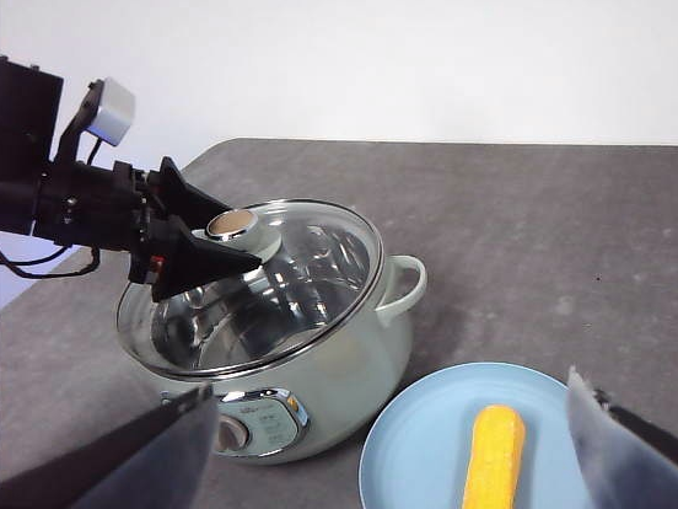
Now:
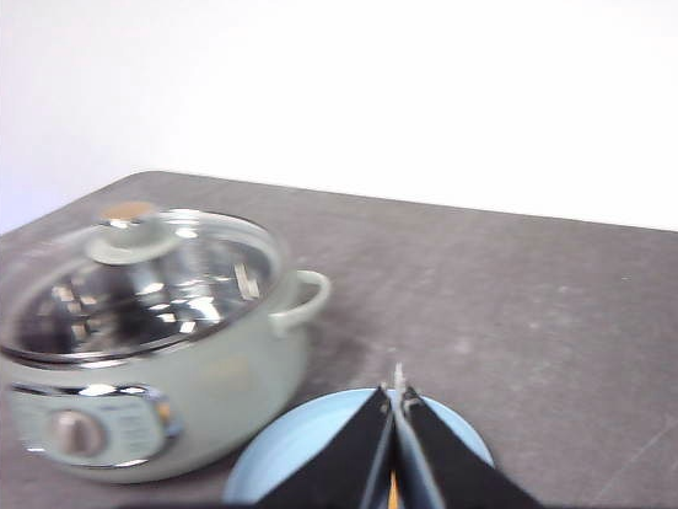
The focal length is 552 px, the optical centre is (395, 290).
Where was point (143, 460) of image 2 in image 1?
[284, 448]
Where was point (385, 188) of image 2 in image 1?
[463, 133]
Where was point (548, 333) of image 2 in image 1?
[654, 285]
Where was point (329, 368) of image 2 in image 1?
[432, 338]
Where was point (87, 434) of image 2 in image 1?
[233, 432]
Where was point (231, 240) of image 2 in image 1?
[326, 226]
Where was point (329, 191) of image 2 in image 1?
[406, 141]
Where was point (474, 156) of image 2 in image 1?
[558, 89]
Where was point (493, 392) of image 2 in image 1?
[600, 355]
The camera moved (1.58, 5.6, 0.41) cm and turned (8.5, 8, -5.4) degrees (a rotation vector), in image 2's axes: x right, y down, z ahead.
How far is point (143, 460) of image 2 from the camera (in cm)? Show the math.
In image 1: (284, 448)
Lens distortion: small
Corrected for the turn = (284, 448) rotated by (-8.5, -8, 5.4) degrees = (172, 534)
Disparity in y = 534 - 460 = 74 px
Pixels from centre = 534 - 290 = 244 px
Depth = (focal length * move down - pixels from centre * move ahead) / disparity = (552 * 5.6 - 244 * 0.41) / 74 = (3091.2 - 100.04) / 74 = 2991.16 / 74 = 40.4 cm
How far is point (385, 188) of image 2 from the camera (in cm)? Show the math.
In image 1: (463, 133)
Lens distortion: small
Corrected for the turn = (463, 133) rotated by (-8.5, -8, 5.4) degrees = (395, 223)
Disparity in y = 223 - 188 = 35 px
Pixels from centre = 223 - 290 = -67 px
Depth = (focal length * move down - pixels from centre * move ahead) / disparity = (552 * 5.6 - (-67) * 0.41) / 35 = (3091.2 - (-27.47)) / 35 = 3118.67 / 35 = 89.1 cm
